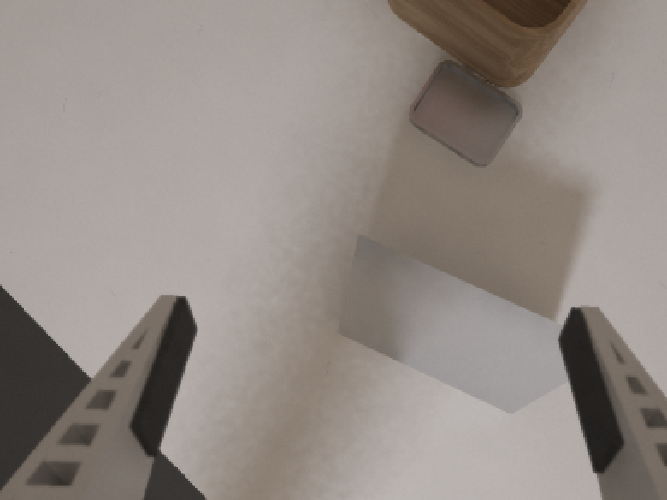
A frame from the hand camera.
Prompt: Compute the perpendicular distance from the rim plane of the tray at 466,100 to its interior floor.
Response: 8 mm

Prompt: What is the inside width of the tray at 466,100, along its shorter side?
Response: 44 mm

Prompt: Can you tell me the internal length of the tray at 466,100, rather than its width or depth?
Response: 63 mm

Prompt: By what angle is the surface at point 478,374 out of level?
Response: 60°

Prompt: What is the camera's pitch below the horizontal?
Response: 81°

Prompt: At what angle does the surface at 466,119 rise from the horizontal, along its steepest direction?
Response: 0°

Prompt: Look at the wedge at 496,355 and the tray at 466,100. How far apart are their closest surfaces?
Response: 80 mm

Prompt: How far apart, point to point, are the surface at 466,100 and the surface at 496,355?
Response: 183 mm

